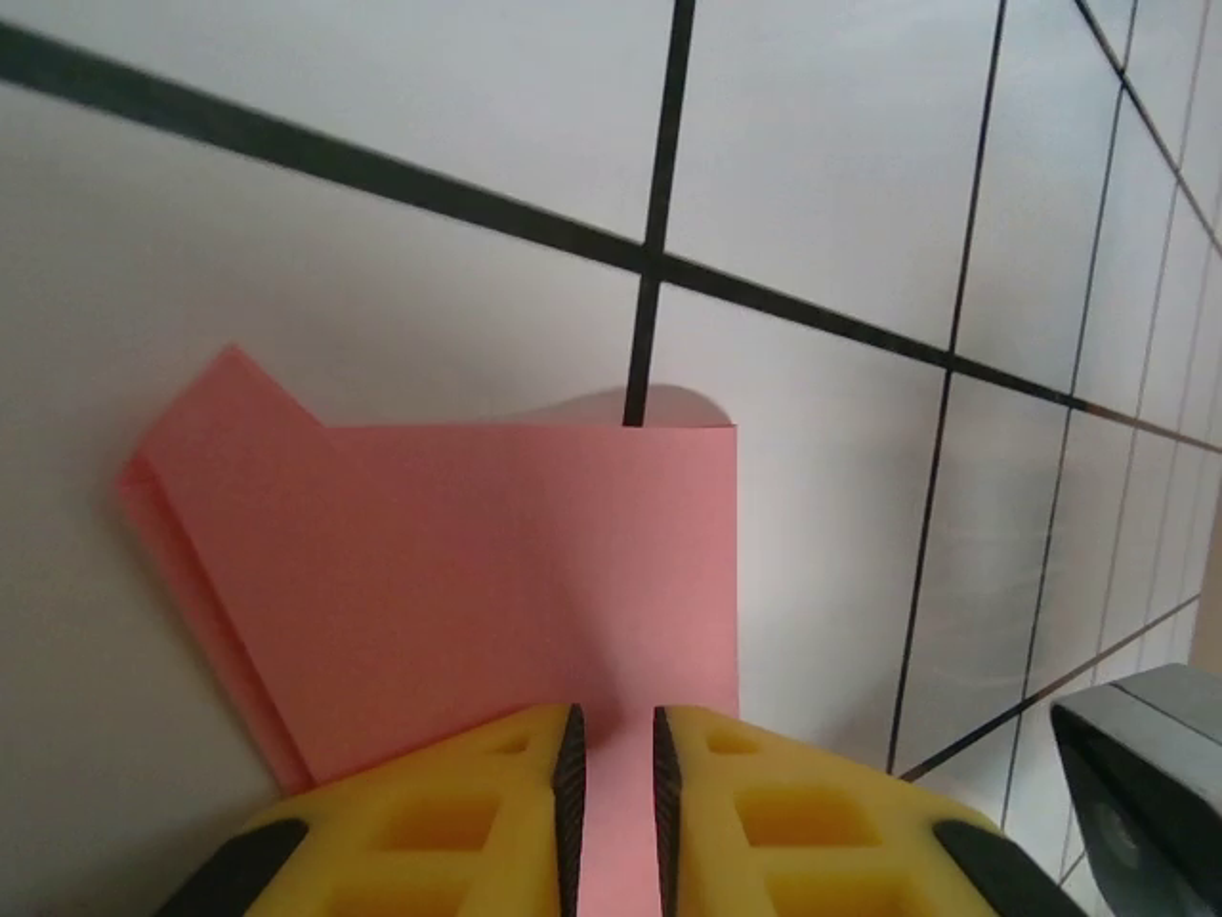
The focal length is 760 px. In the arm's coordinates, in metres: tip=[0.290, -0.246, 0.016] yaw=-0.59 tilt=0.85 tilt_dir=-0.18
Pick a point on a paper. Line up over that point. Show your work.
Paper: at (478, 574)
Where the gripper would land: (589, 723)
Error right in the picture ≈ -0.016 m
Error up in the picture ≈ 0.023 m
Picture right, in the arm's axes = (cos(yaw), sin(yaw)) = (cos(-0.59), sin(-0.59)) = (0.831, -0.556)
Picture up, in the arm's axes = (-sin(yaw), cos(yaw)) = (0.556, 0.831)
Move = error right · picture right + error up · picture up = -0.016 · (0.831, -0.556) + 0.023 · (0.556, 0.831) = (-0.001, 0.028) m
Goal = tip + move = (0.290, -0.246) + (-0.001, 0.028) = (0.289, -0.218) m
Distance to move = √((-0.001)² + 0.028²) = 0.028 m
Lined up already (within 0.02 m)? 0.028 ≥ 0.02, so no
